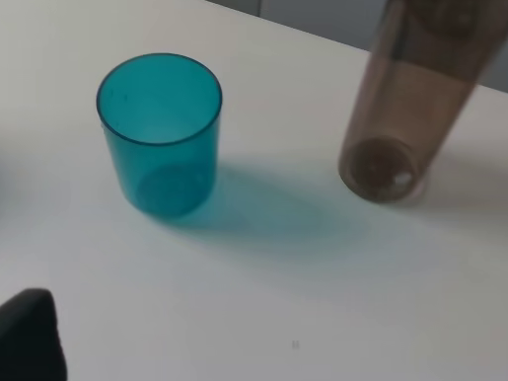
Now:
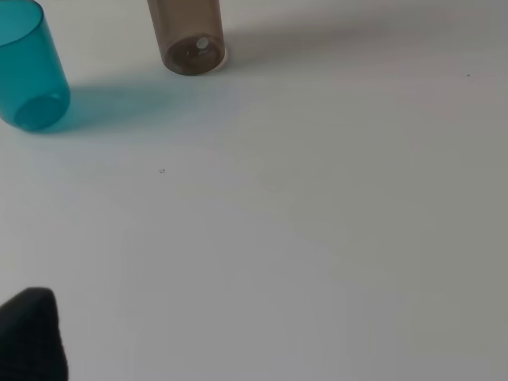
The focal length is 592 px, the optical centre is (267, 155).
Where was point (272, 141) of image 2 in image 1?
[450, 356]
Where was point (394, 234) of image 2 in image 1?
out of view
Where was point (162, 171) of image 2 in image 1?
[295, 347]
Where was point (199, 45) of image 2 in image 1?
[394, 176]
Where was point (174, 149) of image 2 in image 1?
[317, 314]
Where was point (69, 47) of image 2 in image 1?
[227, 97]
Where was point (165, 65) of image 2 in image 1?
[338, 169]
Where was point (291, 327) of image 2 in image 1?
out of view
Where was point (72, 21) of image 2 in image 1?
[240, 57]
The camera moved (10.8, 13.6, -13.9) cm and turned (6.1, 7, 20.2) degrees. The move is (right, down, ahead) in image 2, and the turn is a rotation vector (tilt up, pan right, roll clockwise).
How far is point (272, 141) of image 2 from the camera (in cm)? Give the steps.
In image 1: (450, 356)
Lens distortion: small
Corrected for the turn = (450, 356) rotated by (-6.1, -7, -20.2) degrees = (448, 355)
Shift in y = 355 - 141 = 214 px
Pixels from centre = 355 - 155 = 200 px
Depth = (focal length * move down - pixels from centre * move ahead) / shift = (592 * 13.6 - 200 * (-13.9)) / 214 = (8051.2 - (-2780)) / 214 = 10831.2 / 214 = 50.6 cm
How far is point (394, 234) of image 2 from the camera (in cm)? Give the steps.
In image 1: out of view, so can't triangulate
Depth by eye ~ 44.3 cm
